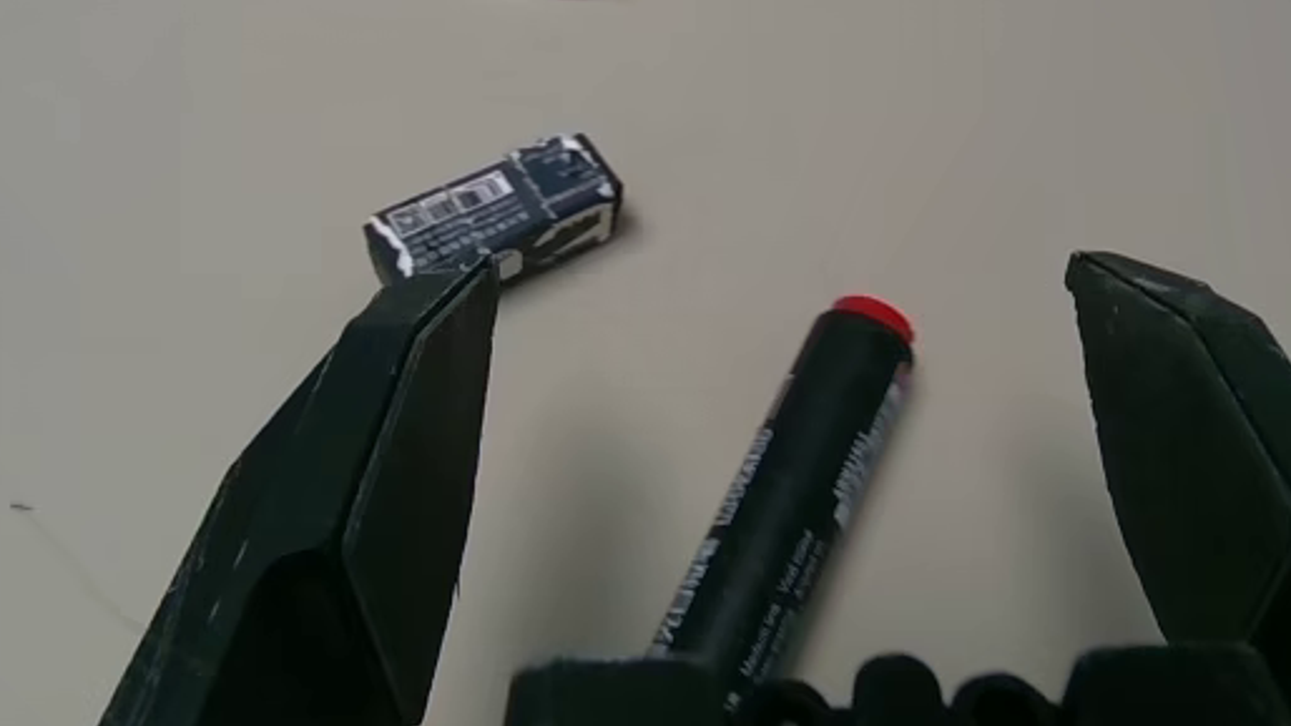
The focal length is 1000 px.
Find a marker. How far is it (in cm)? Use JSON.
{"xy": [792, 498], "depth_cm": 14.7}
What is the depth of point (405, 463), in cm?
8.7
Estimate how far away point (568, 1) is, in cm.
21.8
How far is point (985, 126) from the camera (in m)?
0.22
